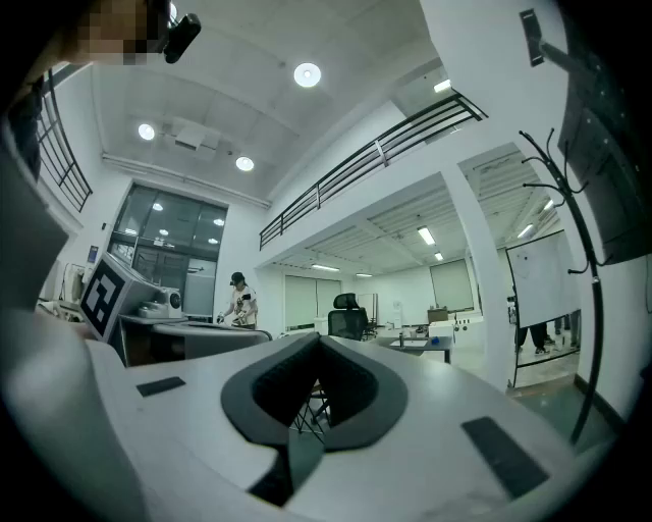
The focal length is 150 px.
How much farther than the spot at (x=354, y=216) is the spot at (x=275, y=224) from the camera? -> 2.10 metres
How far away from the viewer does the spot at (x=348, y=253) sit? -> 4.32 metres
Need depth of the spot at (x=278, y=254) from the camera. -> 3.79 metres
camera to the spot at (x=295, y=184) distance pls -> 4.01 metres
